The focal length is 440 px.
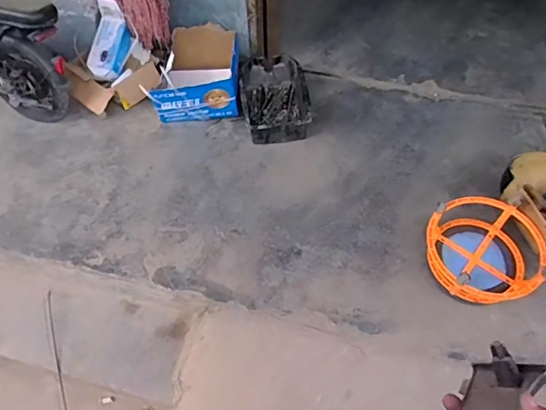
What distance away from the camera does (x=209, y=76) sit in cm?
164.4

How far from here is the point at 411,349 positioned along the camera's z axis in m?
1.281

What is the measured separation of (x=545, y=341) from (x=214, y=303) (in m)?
0.950

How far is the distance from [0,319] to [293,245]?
39.23 inches

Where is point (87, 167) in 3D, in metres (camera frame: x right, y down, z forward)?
(-0.665, -0.135, 1.581)

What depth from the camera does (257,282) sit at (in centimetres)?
137.6

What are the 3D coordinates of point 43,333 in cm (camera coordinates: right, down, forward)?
(-74.5, 41.7, 142.9)

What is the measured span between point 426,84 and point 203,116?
2.950 feet

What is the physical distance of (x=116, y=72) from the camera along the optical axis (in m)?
1.729

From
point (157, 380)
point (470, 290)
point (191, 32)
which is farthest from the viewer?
point (191, 32)

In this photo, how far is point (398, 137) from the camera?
63.97 inches

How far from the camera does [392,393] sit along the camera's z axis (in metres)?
1.256

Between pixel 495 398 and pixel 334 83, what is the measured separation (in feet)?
5.022

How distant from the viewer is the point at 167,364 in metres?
1.429

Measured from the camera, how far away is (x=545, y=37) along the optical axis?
71.90 inches

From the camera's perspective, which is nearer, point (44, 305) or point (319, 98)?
point (44, 305)

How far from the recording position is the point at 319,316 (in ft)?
4.274

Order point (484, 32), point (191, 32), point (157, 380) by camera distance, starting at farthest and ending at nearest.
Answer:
point (484, 32) → point (191, 32) → point (157, 380)

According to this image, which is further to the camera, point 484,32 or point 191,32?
point 484,32

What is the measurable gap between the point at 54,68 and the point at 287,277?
1081 mm

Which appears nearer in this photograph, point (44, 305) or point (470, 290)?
point (470, 290)

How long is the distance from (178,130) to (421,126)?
0.912 meters

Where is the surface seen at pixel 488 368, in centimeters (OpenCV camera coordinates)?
(27.1, 20.5, 55.9)
